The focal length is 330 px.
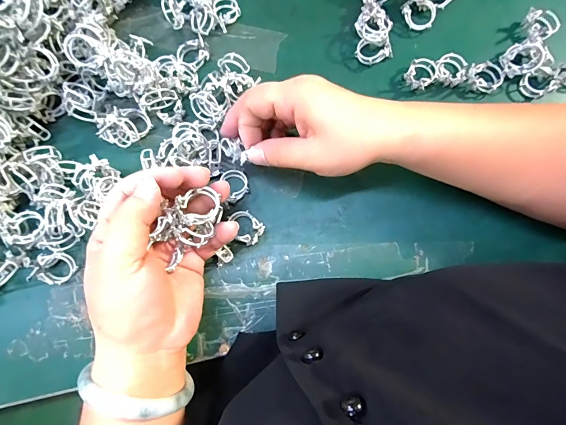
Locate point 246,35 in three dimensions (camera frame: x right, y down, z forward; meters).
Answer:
(-0.035, -0.170, 0.320)

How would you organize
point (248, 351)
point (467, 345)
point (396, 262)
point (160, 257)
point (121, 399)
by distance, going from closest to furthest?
point (467, 345)
point (121, 399)
point (160, 257)
point (248, 351)
point (396, 262)

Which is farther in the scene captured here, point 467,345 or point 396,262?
point 396,262

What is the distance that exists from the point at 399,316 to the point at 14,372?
29.6 cm

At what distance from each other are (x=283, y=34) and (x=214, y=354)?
0.966 feet

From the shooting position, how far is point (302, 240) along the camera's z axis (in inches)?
11.14

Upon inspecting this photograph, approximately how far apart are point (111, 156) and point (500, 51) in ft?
1.210

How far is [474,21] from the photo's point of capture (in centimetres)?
32.0

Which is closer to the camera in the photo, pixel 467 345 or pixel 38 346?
pixel 467 345

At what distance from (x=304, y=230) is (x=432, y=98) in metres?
0.170

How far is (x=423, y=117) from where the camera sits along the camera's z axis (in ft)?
0.747

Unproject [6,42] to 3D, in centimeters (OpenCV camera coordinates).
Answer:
(-21.2, -13.0, 25.2)

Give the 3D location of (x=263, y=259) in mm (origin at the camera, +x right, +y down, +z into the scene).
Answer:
(-16, 39, 279)

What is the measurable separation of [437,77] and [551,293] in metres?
0.210

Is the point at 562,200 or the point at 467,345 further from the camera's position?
the point at 562,200

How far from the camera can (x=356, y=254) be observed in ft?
0.919

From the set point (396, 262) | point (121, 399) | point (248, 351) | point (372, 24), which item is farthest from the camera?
point (372, 24)

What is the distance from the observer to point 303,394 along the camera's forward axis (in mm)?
164

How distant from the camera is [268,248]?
281mm

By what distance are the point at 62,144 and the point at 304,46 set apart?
0.802 ft

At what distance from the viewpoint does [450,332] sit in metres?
0.166

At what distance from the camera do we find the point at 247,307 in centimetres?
27.2

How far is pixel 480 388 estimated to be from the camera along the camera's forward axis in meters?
0.139
